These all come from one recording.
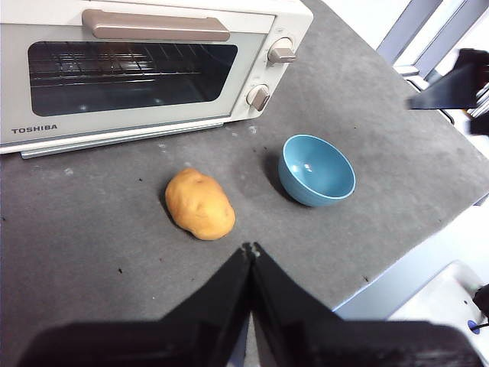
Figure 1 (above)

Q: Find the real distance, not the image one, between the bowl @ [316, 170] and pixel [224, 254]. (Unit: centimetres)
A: About 22.5 cm
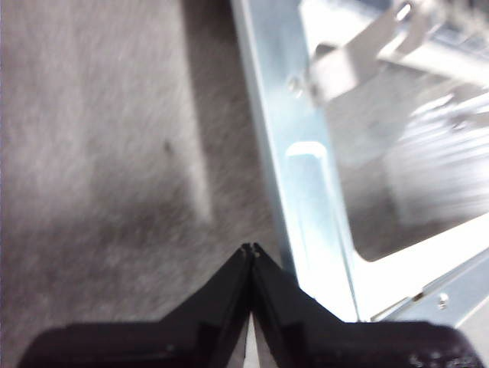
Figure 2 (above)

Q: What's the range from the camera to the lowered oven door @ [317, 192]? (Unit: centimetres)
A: About 11.9 cm
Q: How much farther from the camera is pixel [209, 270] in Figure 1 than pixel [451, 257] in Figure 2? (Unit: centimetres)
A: 19.7 cm
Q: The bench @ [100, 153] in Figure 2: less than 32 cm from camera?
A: Yes
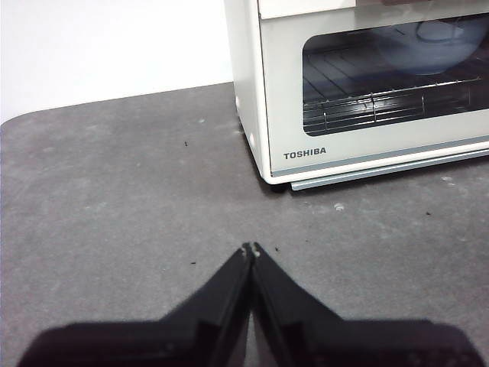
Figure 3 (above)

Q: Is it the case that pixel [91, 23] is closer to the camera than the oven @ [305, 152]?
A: No
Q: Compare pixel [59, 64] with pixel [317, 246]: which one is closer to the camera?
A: Pixel [317, 246]
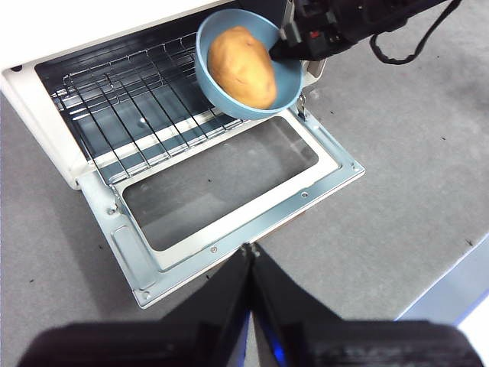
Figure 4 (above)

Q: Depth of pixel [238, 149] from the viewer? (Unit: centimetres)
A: About 47.6 cm
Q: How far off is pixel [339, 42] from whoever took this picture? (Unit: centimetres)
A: About 33.3 cm
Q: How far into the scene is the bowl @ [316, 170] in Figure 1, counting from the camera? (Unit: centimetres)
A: About 56.1 cm
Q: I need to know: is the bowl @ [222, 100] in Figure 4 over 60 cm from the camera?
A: No
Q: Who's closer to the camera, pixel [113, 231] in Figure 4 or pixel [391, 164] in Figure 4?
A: Pixel [113, 231] in Figure 4
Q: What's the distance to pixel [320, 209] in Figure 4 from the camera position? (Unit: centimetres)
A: About 43.8 cm
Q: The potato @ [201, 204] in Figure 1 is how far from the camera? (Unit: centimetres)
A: About 39.3 cm
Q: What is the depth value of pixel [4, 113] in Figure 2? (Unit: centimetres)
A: About 11.5 cm
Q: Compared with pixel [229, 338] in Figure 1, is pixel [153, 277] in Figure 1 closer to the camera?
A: No
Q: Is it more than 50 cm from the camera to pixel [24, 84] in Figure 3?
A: Yes
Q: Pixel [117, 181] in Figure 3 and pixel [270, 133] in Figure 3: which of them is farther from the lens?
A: Pixel [117, 181] in Figure 3
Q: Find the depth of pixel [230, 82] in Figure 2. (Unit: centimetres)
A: About 17.9 cm
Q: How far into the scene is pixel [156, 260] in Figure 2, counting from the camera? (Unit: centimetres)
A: About 13.9 cm
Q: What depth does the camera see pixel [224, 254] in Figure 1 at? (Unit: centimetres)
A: About 42.0 cm
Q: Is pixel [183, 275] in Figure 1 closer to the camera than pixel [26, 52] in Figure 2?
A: No
